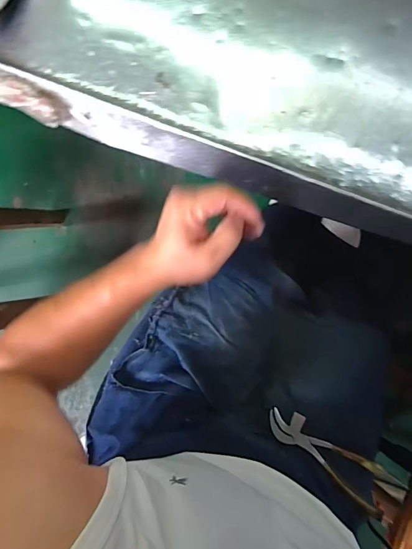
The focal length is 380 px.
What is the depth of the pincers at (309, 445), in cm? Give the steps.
Endpoints: (269, 420), (379, 511)
Actual size: about 20.2 cm
Size in the image = sqrt((379 - 269)^2 + (511 - 420)^2) = 143 px
Depth = focal length * actual size / size in the image = 380 * 20.2 / 143 = 53.7 cm
